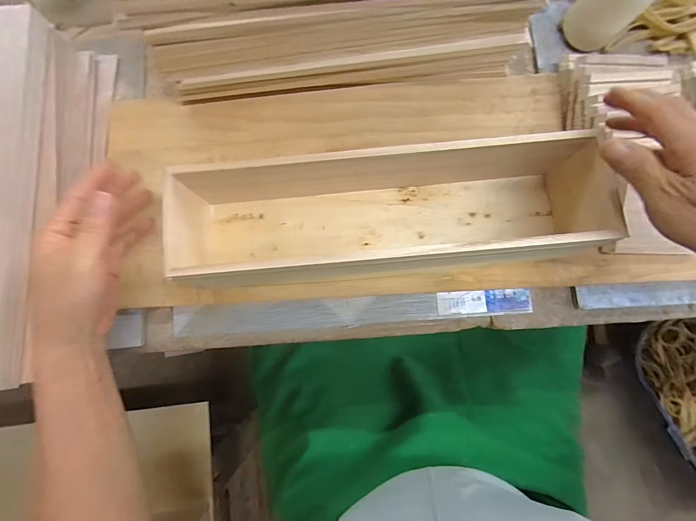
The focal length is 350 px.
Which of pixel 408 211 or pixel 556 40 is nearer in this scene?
pixel 408 211

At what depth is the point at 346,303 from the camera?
38.6cm

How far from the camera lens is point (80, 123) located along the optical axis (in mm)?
413

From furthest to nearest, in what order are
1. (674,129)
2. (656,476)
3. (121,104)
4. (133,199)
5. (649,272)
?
(656,476) → (121,104) → (649,272) → (133,199) → (674,129)

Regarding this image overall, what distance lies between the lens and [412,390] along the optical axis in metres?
0.467

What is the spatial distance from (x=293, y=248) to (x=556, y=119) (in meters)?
0.339

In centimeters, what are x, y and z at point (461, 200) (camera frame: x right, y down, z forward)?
(12.5, -6.7, 38.3)

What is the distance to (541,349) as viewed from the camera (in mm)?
469

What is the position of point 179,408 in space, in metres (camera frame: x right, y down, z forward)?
(-0.286, 0.251, 0.587)

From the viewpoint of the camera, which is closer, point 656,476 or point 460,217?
point 460,217

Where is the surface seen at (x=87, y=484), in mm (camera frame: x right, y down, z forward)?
(-200, 172, 266)

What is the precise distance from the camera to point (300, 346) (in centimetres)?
51.4

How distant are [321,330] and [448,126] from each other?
285 mm

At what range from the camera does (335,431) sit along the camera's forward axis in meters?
0.418

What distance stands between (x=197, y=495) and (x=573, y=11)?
877mm

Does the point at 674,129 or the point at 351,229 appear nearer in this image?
the point at 674,129

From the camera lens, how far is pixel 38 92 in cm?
36.1

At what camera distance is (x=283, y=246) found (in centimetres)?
37.9

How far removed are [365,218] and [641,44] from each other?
41.4cm

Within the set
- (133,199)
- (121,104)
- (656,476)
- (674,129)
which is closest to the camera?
(674,129)

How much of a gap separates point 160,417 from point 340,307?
0.405 metres

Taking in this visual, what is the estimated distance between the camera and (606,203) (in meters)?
0.300

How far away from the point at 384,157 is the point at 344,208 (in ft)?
0.272
